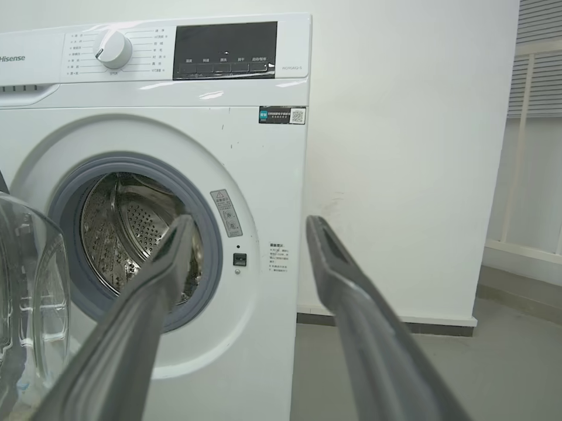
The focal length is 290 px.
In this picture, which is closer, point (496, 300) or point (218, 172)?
point (218, 172)

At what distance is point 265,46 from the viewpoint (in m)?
0.409

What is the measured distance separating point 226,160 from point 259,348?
32.5 centimetres

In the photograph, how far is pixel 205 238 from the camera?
0.472 m

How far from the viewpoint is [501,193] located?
1341mm

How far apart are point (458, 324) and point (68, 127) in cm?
131.4

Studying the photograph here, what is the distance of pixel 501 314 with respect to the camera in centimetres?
129.1

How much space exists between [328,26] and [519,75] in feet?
2.713

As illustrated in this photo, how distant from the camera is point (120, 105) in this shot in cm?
42.2

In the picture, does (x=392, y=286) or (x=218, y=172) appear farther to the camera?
(x=392, y=286)

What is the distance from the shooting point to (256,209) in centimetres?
44.5

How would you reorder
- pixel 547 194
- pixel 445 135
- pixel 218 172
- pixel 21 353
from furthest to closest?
pixel 547 194 > pixel 445 135 > pixel 218 172 > pixel 21 353

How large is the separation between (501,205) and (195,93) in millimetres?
1446

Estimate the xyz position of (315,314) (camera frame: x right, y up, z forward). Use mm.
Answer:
(124, -384, 1091)

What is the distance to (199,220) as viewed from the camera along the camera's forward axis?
1.542 feet

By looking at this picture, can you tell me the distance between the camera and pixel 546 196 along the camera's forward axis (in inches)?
53.40

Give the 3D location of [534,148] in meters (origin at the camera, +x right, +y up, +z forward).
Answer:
(1.057, 0.261, 1.302)

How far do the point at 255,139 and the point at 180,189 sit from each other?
0.149 metres

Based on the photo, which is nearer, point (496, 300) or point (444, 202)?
point (444, 202)

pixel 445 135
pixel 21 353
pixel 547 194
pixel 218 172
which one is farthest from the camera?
pixel 547 194

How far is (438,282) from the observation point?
1.081 meters

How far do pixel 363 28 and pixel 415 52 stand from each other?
0.177 metres

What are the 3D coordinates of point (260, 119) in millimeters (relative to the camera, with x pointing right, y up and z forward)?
(-31, 133, 420)
